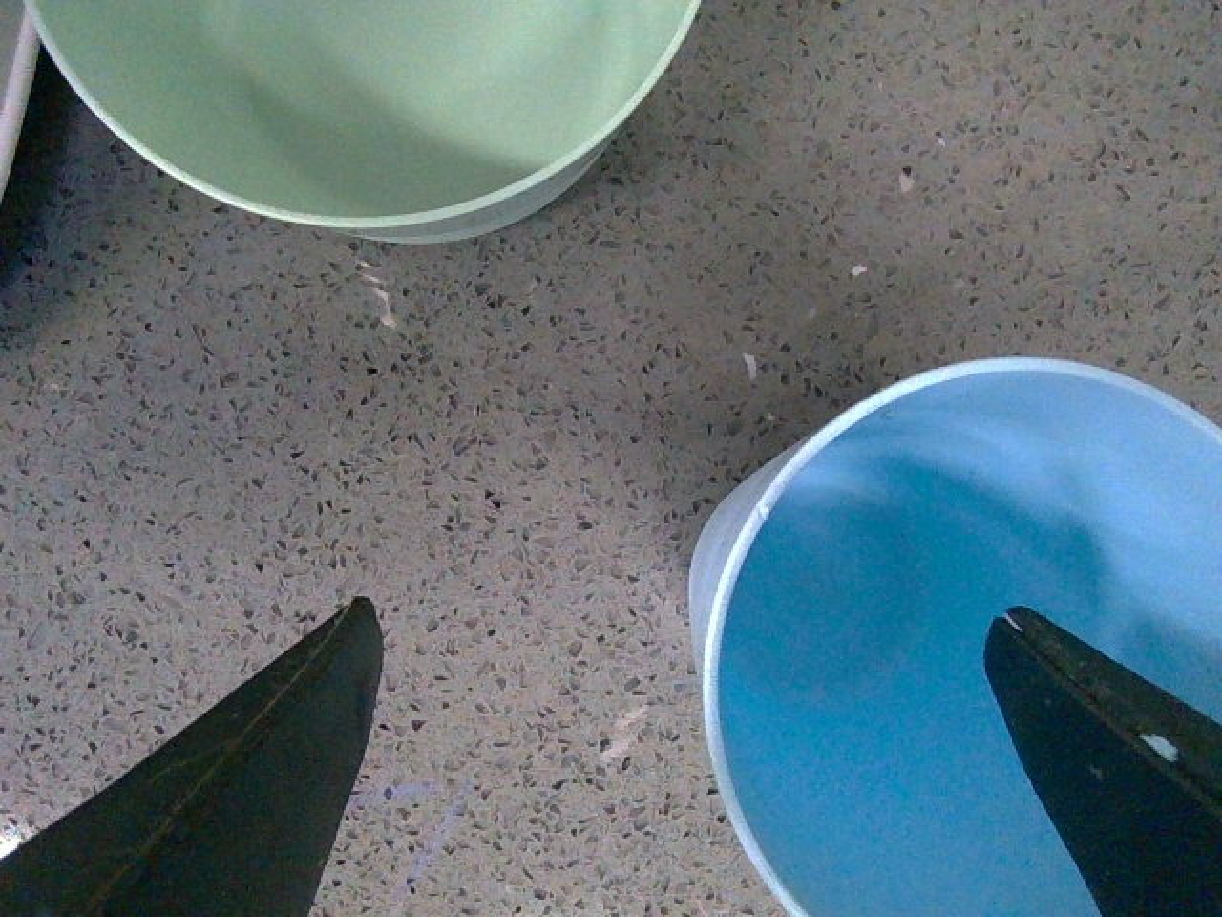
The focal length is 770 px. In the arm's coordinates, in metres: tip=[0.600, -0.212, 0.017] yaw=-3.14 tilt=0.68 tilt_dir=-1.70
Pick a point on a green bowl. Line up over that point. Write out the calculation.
Green bowl: at (363, 94)
Where the gripper would land: (676, 629)
Offset right in the image ≈ -0.060 m
Offset up in the image ≈ 0.110 m
Image right, in the arm's axes = (cos(yaw), sin(yaw)) = (cos(-3.14), sin(-3.14)) = (-1.000, -0.002)
Image up, in the arm's axes = (-sin(yaw), cos(yaw)) = (0.002, -1.000)
Move = offset right × image right + offset up × image up = -0.060 × (-1.000, -0.002) + 0.110 × (0.002, -1.000) = (0.060, -0.110) m
Target = tip + move = (0.600, -0.212) + (0.060, -0.110) = (0.660, -0.322) m
Distance to move = √(0.060² + (-0.110)²) = 0.125 m
Lined up already (within 0.02 m)? 0.125 ≥ 0.02, so no
